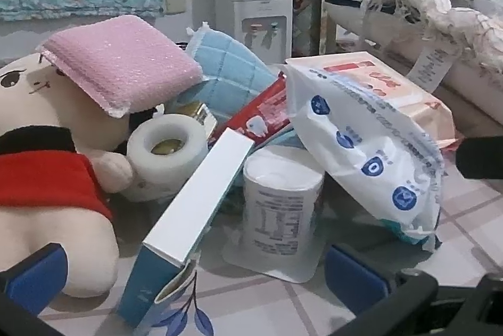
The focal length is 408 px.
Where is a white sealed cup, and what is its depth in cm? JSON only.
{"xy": [281, 212], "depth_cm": 20.8}
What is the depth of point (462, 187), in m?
0.278
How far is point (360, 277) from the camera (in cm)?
10.7
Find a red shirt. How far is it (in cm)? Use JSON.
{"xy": [36, 180], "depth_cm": 21.6}
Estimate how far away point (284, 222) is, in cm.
21.0
